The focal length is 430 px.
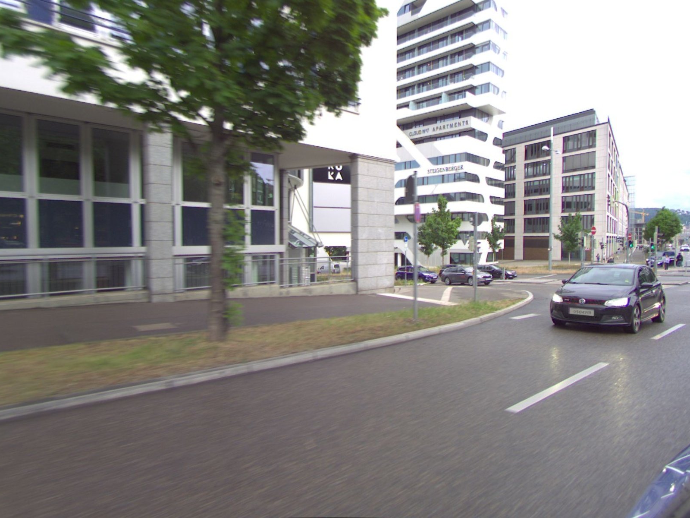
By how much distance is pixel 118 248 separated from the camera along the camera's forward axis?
472 inches

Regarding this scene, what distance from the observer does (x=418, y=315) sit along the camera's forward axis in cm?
972

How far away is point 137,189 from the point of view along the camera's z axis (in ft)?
40.8

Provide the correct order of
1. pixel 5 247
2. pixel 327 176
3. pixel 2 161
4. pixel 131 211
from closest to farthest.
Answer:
pixel 5 247 → pixel 131 211 → pixel 2 161 → pixel 327 176

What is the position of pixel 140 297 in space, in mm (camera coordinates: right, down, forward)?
(-5191, 941, 10731)

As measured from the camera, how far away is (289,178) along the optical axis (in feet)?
73.4

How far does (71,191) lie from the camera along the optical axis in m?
11.3

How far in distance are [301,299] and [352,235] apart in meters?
4.00

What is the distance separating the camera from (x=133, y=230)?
12.4 metres

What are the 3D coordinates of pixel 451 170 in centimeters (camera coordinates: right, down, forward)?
(1731, -1391, 6999)

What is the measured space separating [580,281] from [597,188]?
242 feet

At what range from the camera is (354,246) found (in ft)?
52.8

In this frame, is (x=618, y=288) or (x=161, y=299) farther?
(x=161, y=299)

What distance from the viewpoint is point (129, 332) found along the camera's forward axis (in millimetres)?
7501

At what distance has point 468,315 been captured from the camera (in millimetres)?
10104

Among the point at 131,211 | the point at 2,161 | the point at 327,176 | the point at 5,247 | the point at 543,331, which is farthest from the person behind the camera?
the point at 327,176

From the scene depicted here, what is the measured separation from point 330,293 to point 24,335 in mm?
9505

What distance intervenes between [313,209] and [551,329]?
20136 mm

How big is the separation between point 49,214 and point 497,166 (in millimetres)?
74916

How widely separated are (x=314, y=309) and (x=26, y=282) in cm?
651

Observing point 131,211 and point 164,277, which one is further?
point 131,211

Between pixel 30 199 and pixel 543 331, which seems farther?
pixel 30 199

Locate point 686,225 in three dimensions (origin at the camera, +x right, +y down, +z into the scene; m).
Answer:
(61.24, -5.75, 78.33)
